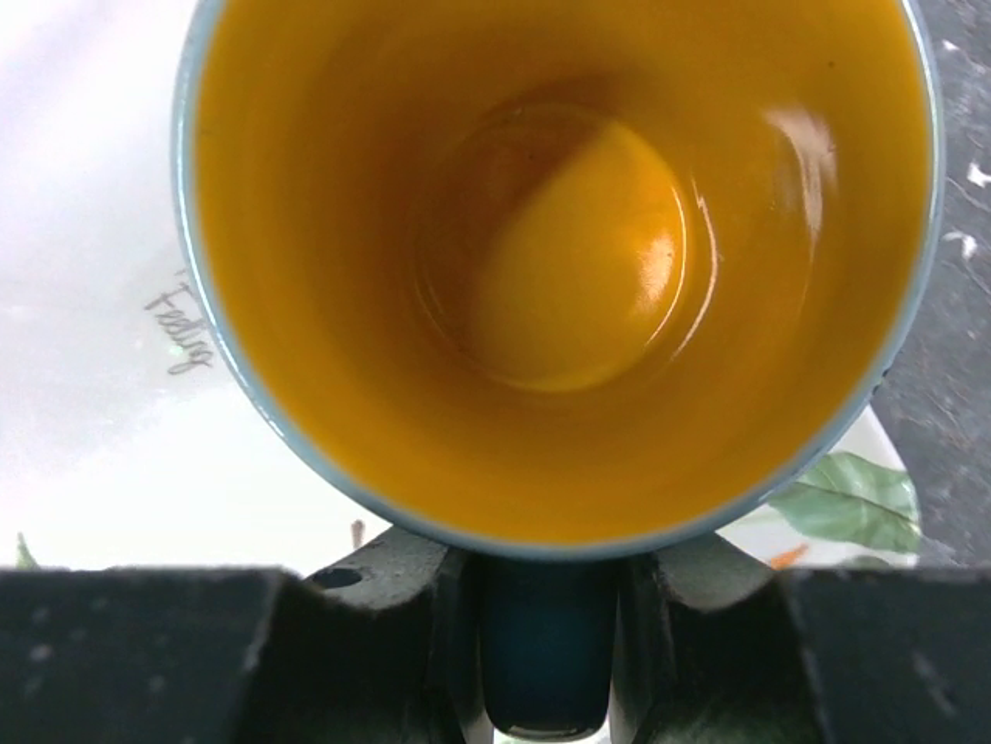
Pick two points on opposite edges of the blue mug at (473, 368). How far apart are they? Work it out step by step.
Real size ≈ 7.4 cm
Edge pixels: (231, 368), (884, 368)
Size in pixels = 884 - 231 = 653 px
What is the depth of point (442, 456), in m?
0.10
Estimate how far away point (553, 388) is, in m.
0.15
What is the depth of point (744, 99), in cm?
10.6
